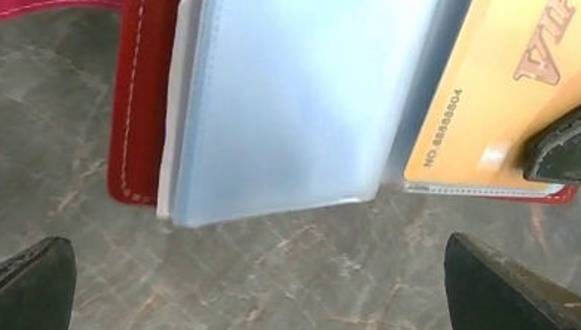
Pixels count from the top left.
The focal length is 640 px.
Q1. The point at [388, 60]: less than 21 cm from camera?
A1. yep

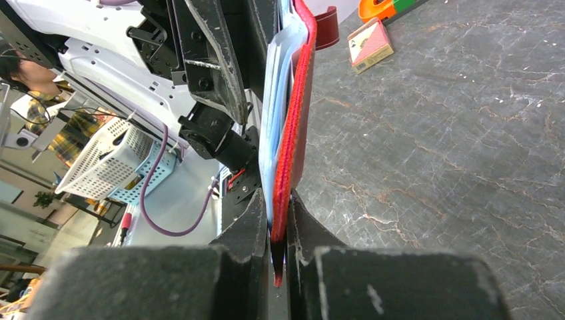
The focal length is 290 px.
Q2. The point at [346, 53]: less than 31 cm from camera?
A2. nope

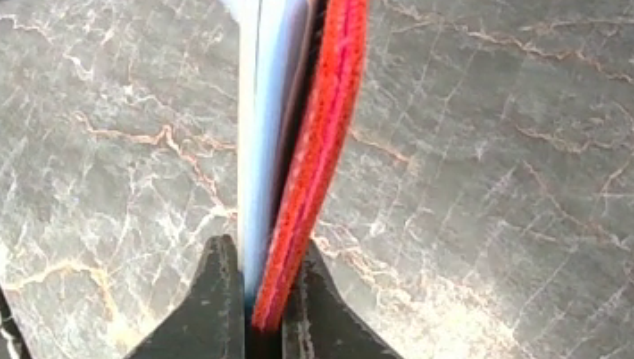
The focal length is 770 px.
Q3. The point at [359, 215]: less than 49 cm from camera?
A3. yep

